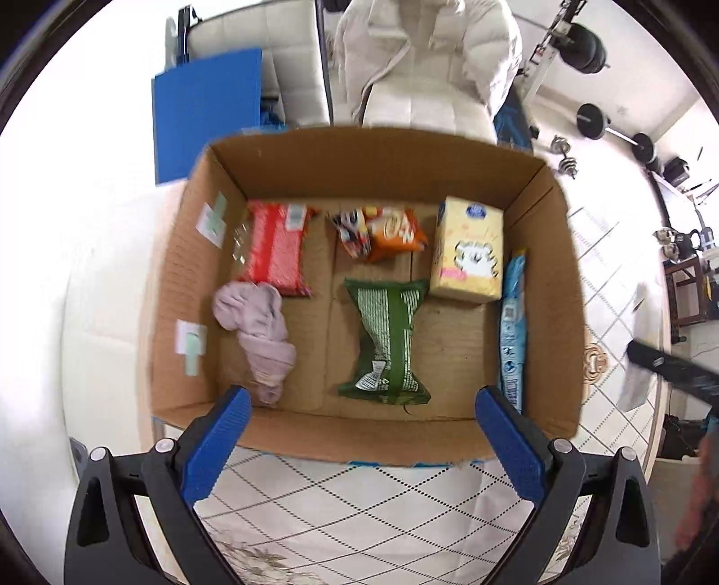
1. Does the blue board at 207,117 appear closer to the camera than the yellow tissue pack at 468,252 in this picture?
No
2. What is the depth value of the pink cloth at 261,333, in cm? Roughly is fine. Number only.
23
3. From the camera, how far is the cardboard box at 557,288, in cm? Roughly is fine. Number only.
20
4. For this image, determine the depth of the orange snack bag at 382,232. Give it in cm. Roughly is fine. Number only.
25
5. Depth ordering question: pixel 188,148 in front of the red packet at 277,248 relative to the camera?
No
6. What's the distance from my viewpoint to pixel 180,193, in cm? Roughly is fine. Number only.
32
